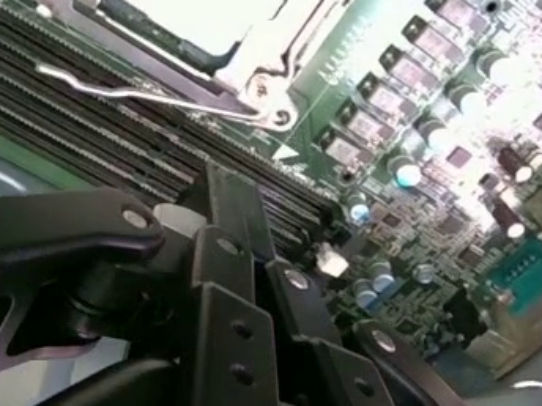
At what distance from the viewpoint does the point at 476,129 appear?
0.218 metres

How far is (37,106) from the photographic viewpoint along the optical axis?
195 mm

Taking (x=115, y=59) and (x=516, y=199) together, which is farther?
(x=516, y=199)

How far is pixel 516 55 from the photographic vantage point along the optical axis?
20.8 centimetres

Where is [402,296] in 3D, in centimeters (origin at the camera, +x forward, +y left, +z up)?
(25.1, -5.0, -3.7)

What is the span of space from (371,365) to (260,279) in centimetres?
3.0

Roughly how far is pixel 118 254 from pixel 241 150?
11.2 cm

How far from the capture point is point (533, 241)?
0.240 meters

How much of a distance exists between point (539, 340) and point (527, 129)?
0.073 m

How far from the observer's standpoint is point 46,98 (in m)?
0.196

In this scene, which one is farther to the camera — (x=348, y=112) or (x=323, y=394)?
(x=348, y=112)

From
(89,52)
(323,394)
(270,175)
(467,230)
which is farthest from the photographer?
(467,230)

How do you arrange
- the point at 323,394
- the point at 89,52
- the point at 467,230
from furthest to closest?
1. the point at 467,230
2. the point at 89,52
3. the point at 323,394

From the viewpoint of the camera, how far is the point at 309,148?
8.48 inches

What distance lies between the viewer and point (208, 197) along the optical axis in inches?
5.71

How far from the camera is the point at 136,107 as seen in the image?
20.0 centimetres

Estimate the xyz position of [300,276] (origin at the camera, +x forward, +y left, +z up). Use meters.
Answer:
(0.132, -0.006, -0.015)

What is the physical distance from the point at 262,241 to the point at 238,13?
7.9 centimetres

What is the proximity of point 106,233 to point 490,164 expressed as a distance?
16.0cm

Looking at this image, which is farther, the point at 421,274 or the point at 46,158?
the point at 421,274

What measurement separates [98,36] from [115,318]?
0.110 m

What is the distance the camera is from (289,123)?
0.688 feet

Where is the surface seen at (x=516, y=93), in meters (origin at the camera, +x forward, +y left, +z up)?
(0.213, -0.077, 0.034)
